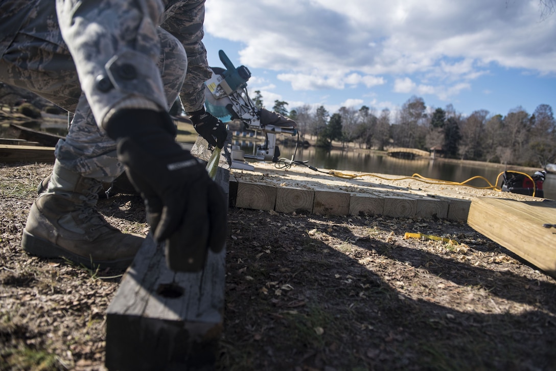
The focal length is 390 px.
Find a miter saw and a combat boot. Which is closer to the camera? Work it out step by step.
Miter saw: pixel (244, 108), depth ≈ 213.6 cm
Combat boot: pixel (75, 225), depth ≈ 83.3 cm
Depths: 83.3 < 213.6
Closer to the camera: combat boot
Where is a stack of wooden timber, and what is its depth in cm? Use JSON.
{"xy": [352, 193], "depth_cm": 133.2}
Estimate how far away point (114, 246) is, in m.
0.839
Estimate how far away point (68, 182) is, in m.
0.812
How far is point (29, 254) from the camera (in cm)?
85.0
